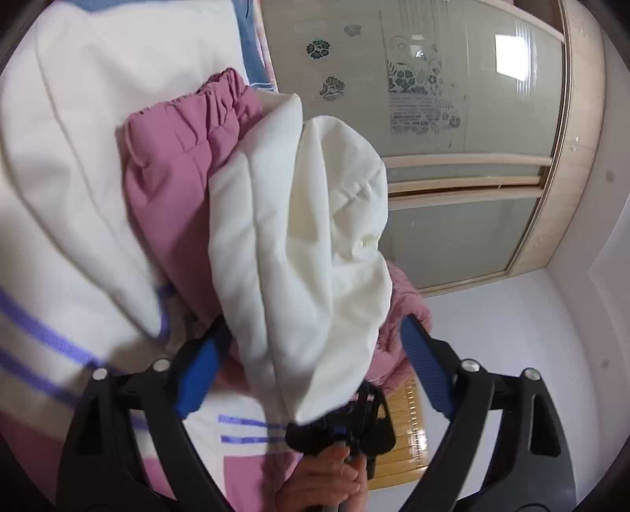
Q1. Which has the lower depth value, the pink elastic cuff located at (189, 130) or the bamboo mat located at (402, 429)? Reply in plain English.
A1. The pink elastic cuff is closer to the camera.

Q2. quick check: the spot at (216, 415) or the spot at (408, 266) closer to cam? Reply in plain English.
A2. I'd say the spot at (216, 415).

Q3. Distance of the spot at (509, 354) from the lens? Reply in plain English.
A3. 1161 mm, roughly.

